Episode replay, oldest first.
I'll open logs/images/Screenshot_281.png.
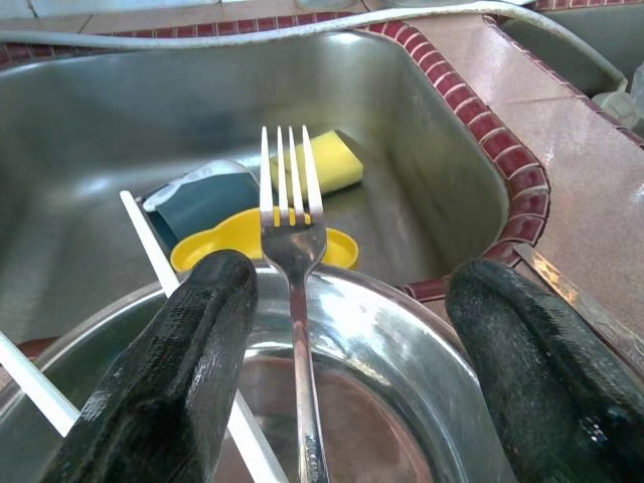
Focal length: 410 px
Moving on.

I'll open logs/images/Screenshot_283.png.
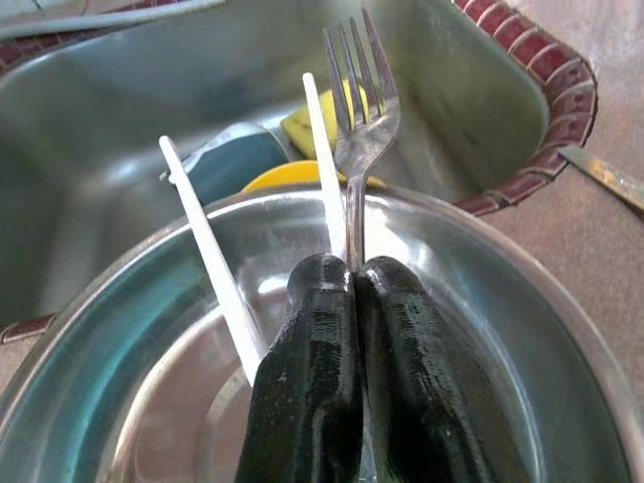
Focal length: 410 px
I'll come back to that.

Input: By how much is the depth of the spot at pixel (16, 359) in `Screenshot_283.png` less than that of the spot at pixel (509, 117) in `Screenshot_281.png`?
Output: 98 mm
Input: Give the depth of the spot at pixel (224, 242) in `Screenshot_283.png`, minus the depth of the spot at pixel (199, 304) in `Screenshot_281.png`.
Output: 72 mm
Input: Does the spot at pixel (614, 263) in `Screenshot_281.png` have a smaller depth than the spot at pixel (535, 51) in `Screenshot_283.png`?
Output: yes
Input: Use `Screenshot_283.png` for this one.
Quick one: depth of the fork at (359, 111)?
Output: approximately 156 mm
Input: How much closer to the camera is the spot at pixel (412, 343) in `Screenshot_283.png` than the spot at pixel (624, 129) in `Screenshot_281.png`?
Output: 176 mm
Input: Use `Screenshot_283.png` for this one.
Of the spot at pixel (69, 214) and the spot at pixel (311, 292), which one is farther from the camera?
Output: the spot at pixel (69, 214)
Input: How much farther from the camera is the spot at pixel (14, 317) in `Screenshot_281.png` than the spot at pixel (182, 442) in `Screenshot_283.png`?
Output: 187 mm
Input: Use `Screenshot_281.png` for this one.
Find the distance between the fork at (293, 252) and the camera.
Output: approximately 147 mm
